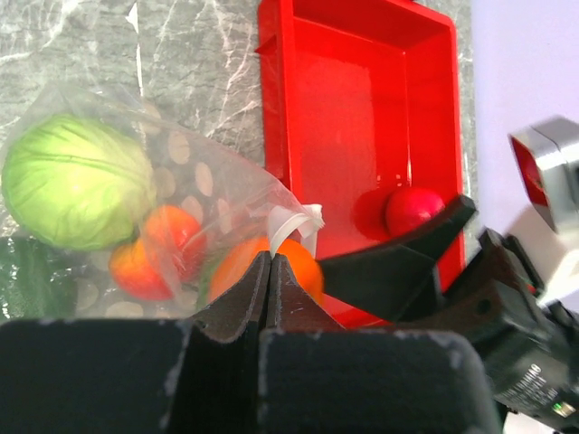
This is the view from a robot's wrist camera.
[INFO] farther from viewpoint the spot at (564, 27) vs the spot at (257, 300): the spot at (564, 27)
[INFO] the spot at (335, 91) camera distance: 0.458 m
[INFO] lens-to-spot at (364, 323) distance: 0.475 m
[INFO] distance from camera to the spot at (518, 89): 0.640 m
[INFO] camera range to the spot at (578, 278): 0.157 m
